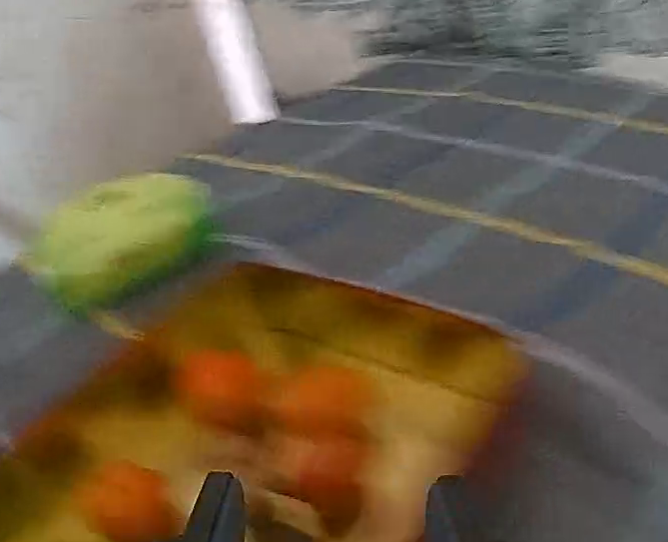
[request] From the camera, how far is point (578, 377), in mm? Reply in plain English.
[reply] Relative to the camera, point (578, 377) sits at a depth of 256 mm.
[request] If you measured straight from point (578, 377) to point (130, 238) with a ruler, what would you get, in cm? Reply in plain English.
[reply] The straight-line distance between point (578, 377) and point (130, 238) is 31.2 cm.
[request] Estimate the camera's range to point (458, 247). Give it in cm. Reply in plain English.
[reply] The distance from the camera to point (458, 247) is 38.9 cm.
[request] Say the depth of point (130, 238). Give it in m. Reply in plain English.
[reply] The distance from the camera to point (130, 238) is 0.422 m.
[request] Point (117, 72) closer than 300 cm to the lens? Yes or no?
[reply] Yes
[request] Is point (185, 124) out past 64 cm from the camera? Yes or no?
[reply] Yes
